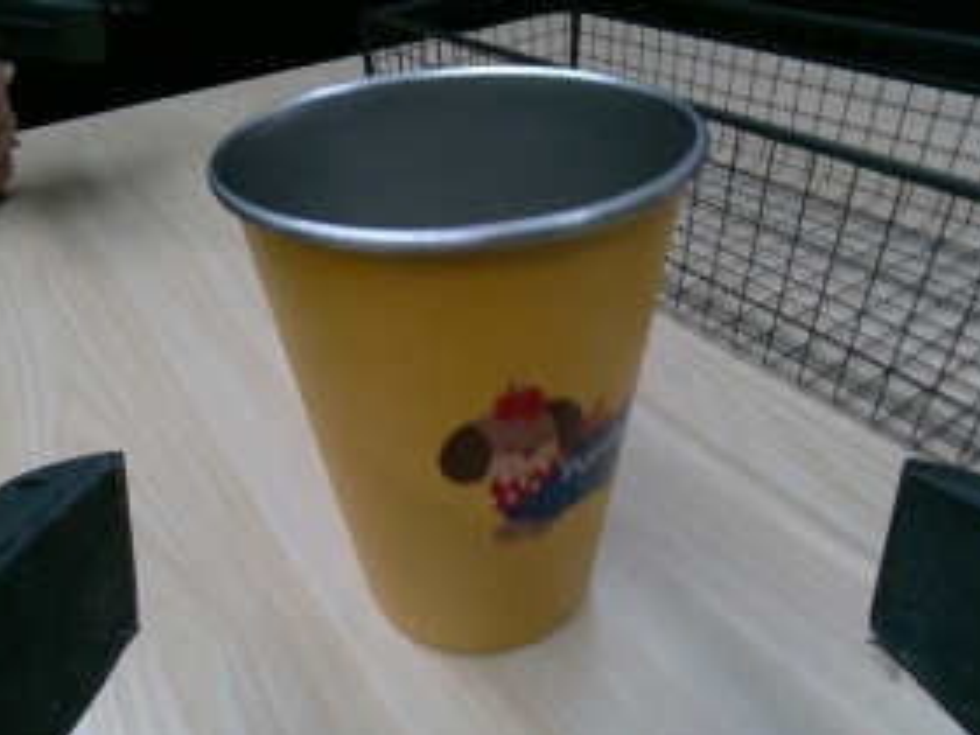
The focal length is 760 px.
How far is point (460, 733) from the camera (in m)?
0.17
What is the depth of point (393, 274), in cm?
10.8
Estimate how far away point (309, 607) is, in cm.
19.5
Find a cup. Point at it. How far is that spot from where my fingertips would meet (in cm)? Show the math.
Where the fingertips would meet: pixel (486, 464), depth: about 11.2 cm
Cup: pixel (449, 197), depth: about 18.0 cm
Forward = object depth - fingertip depth = 18.0 - 11.2 = 6.8 cm
Right of the fingertips: about -0.3 cm
Down from the fingertips: about -5.9 cm
Distance = sqrt(forward^2 + right^2 + down^2) = sqrt(6.8^2 + (-0.3)^2 + (-5.9)^2) = 9.0 cm
